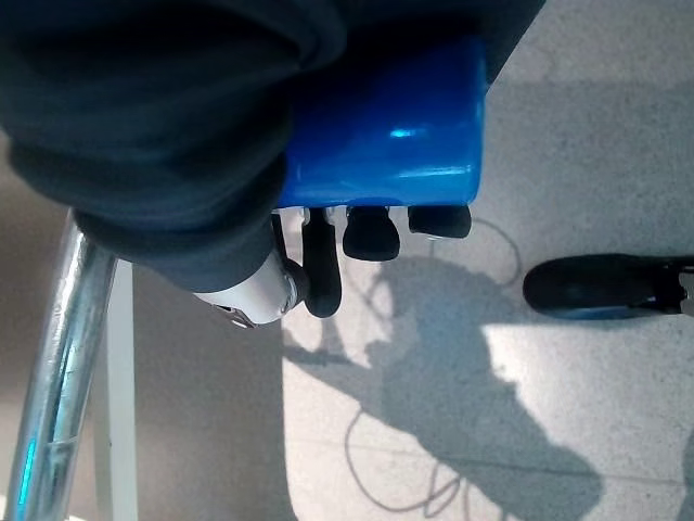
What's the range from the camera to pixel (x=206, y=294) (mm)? 96
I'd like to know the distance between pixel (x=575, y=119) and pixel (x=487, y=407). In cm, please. 34.8
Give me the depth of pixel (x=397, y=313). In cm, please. 44.0
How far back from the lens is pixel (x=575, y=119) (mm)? 387
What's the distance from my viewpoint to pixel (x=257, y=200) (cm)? 7.2
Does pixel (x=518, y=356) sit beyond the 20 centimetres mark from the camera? yes
